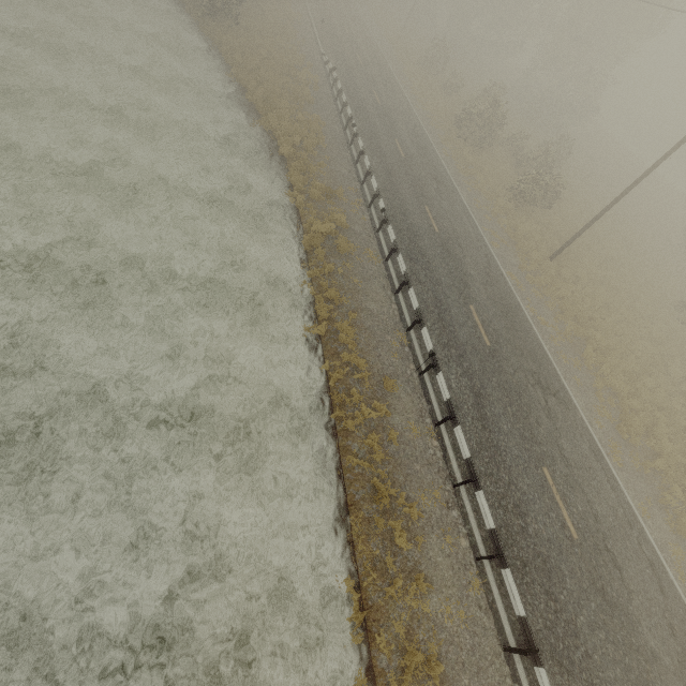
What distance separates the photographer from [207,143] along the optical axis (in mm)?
17734

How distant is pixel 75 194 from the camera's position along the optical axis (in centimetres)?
1333

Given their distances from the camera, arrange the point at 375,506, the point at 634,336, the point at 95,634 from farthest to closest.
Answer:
the point at 634,336 → the point at 375,506 → the point at 95,634

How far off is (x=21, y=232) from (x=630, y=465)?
24.6 meters

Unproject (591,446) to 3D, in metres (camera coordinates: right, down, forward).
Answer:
(9.91, 4.13, 13.70)

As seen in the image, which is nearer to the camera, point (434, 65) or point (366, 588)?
point (366, 588)

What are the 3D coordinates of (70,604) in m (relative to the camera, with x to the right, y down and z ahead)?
(-5.77, 5.52, 7.25)

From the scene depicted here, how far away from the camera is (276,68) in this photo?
2427 cm

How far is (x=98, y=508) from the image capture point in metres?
8.27

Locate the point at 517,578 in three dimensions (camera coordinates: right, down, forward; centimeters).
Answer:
(499, 674, 982)

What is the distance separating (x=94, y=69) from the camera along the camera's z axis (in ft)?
59.5

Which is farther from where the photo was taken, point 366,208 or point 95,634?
point 366,208

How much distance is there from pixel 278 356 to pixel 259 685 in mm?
8428

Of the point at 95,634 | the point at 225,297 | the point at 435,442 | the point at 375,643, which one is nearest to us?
the point at 95,634

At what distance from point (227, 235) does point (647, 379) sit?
2155cm

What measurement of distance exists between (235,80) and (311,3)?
24.1 meters

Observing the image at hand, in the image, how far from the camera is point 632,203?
3372cm

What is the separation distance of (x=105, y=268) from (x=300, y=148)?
12.8m

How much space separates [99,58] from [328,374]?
22.2m

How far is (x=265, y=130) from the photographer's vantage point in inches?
780

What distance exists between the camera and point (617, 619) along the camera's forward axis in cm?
1004

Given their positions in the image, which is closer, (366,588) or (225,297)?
(366,588)

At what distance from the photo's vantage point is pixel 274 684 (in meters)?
7.60
